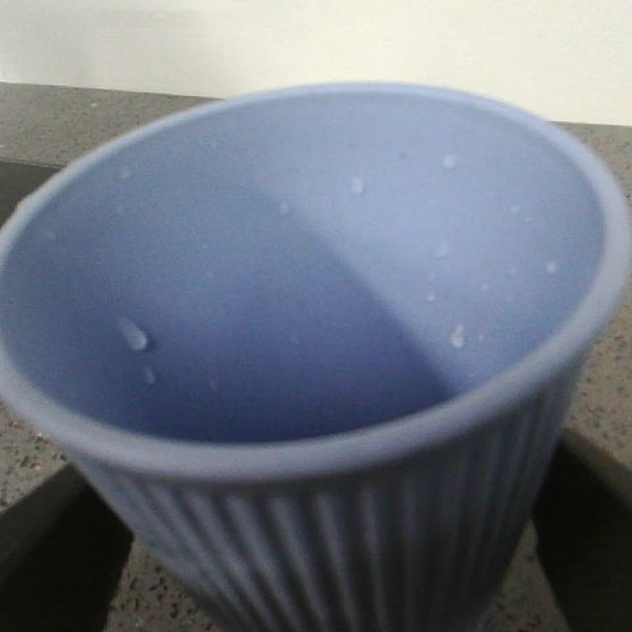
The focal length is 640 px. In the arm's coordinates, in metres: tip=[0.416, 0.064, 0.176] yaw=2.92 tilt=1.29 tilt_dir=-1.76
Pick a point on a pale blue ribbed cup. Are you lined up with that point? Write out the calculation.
Pale blue ribbed cup: at (299, 316)
Spot straight below the gripper: (371, 625)
Offset right in the picture: about -0.007 m
Offset up in the picture: about 0.025 m
Picture right, in the arm's axes = (cos(yaw), sin(yaw)) = (cos(2.92), sin(2.92)) = (-0.976, 0.220)
Picture up, in the arm's axes = (-sin(yaw), cos(yaw)) = (-0.220, -0.976)
Move = offset right * picture right + offset up * picture up = -0.007 * (-0.976, 0.220) + 0.025 * (-0.220, -0.976) = (0.001, -0.026) m
Goal = tip + move = (0.416, 0.064) + (0.001, -0.026) = (0.417, 0.038) m
Distance to move = sqrt(0.001^2 + (-0.026)^2) = 0.026 m
Lined up (within 0.02 m)? 0.026 >= 0.02, so no
